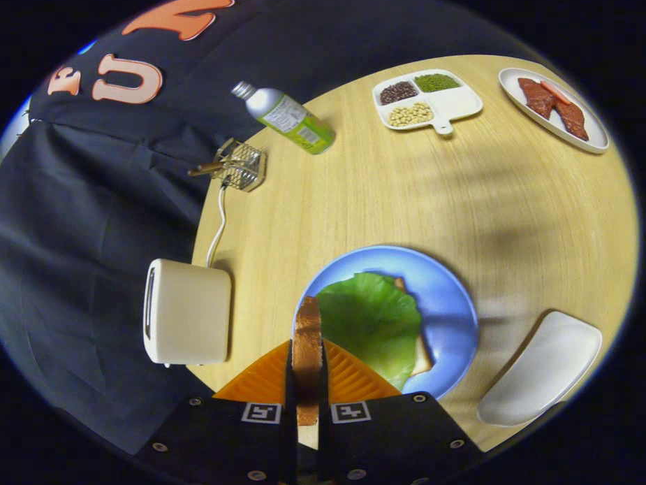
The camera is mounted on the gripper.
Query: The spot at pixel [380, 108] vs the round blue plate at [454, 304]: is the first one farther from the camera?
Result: yes
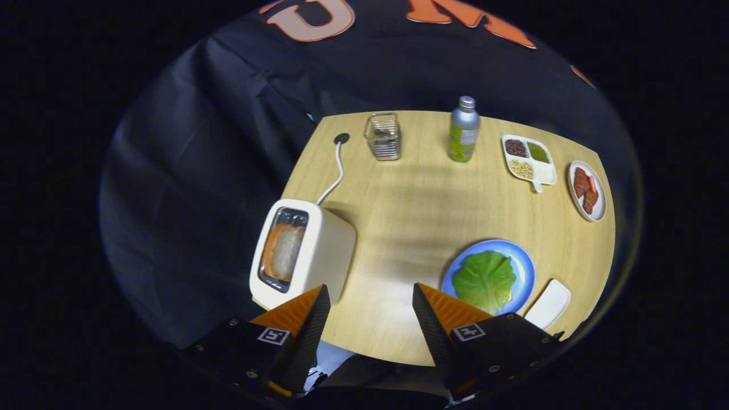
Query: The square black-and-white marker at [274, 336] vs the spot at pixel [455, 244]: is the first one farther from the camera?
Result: no
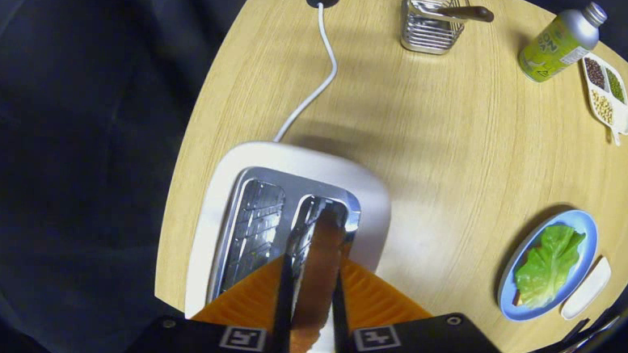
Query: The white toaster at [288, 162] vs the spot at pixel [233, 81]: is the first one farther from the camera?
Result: no
